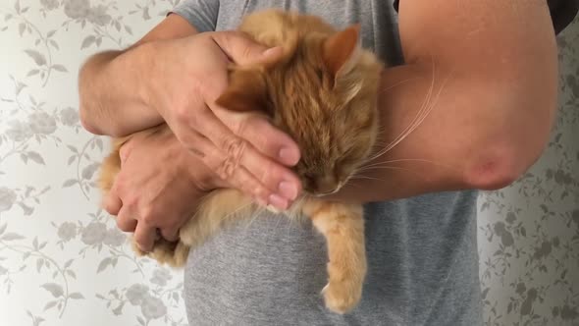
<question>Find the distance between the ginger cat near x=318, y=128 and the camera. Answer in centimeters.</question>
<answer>66.8</answer>
